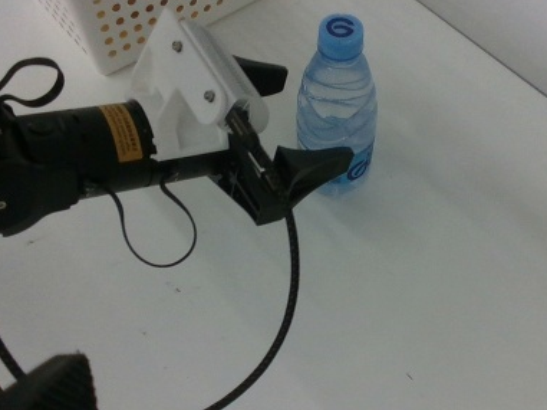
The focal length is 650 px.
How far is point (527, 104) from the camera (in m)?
0.64
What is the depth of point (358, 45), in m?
0.45
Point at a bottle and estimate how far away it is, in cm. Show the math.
Position in the image: (338, 105)
Endpoints: (296, 103), (376, 103)
Size in pixels = 376 - 296 = 80 px
True size ≈ 6.3 cm
Depth = focal length × true size / size in pixels = 650 × 6.3 / 80 = 51.2 cm
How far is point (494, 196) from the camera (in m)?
0.58
